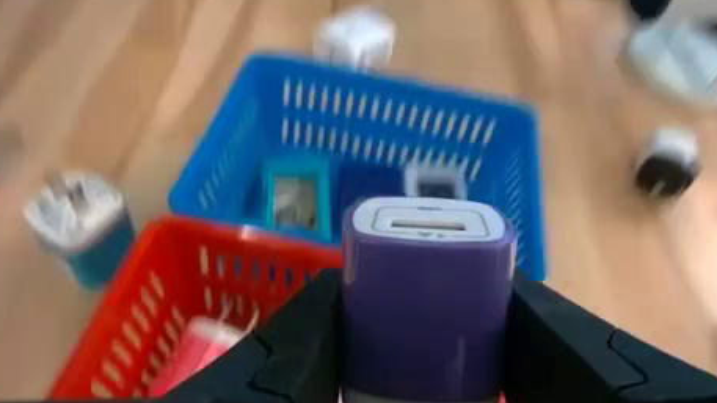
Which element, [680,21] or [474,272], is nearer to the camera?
[474,272]

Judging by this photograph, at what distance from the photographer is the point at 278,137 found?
0.977 feet

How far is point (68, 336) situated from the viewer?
224mm

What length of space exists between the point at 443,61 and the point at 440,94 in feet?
0.411

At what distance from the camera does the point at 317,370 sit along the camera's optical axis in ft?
0.243

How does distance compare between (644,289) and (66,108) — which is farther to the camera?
(66,108)

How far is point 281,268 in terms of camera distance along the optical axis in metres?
0.203

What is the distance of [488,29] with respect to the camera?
424 millimetres

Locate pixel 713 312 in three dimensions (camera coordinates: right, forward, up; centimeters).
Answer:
(18.9, 26.4, -5.9)

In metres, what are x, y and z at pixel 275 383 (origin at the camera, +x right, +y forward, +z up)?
(-0.010, 0.062, -0.022)

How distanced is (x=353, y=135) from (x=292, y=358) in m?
0.236

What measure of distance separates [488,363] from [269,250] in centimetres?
12.7

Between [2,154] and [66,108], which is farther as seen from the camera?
[66,108]

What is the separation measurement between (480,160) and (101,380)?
0.687ft

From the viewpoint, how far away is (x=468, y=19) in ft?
1.412

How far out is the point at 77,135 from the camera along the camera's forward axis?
302 millimetres

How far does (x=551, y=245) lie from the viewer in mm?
284

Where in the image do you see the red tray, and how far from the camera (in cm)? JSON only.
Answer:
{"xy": [170, 337], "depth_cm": 20.4}
